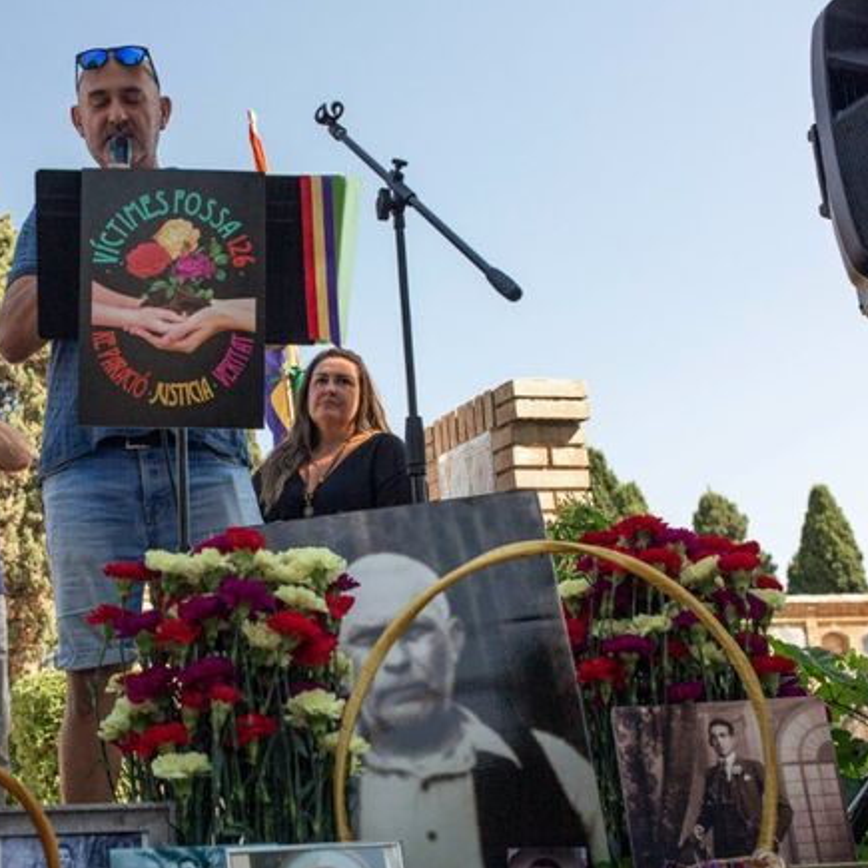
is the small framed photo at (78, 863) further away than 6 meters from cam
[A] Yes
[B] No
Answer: [B] No
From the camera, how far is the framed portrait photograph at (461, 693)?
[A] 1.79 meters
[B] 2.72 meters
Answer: [B] 2.72 meters
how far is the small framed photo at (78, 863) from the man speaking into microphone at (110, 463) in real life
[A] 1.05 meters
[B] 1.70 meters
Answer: [A] 1.05 meters
